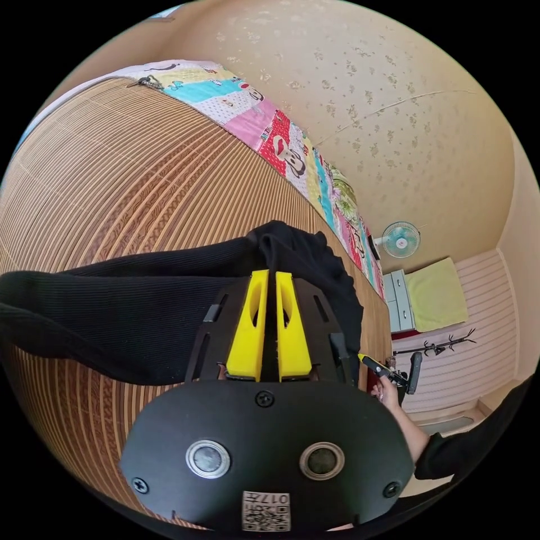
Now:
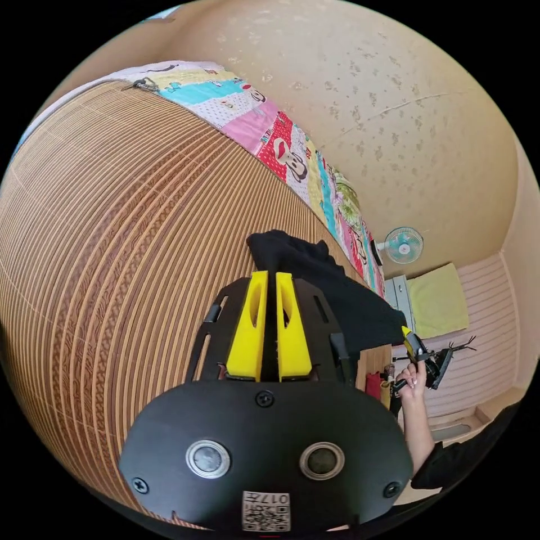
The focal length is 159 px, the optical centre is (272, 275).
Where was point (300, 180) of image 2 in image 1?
[298, 175]
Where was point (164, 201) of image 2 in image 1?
[175, 190]
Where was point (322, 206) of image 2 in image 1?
[320, 200]
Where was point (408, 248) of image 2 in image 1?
[405, 243]
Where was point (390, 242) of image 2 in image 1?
[387, 237]
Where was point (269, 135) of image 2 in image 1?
[268, 133]
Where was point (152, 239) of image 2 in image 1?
[165, 224]
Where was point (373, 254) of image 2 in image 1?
[371, 248]
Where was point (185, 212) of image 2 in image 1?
[195, 201]
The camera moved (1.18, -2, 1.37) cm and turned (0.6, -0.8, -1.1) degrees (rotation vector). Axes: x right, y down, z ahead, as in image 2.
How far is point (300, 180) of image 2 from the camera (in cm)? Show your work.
In image 1: (298, 175)
Lens distortion: too large to triangulate
Depth by eye ≈ 50.6 cm
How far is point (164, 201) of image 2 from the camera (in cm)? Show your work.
In image 1: (175, 190)
Lens distortion: too large to triangulate
Depth by eye ≈ 16.3 cm
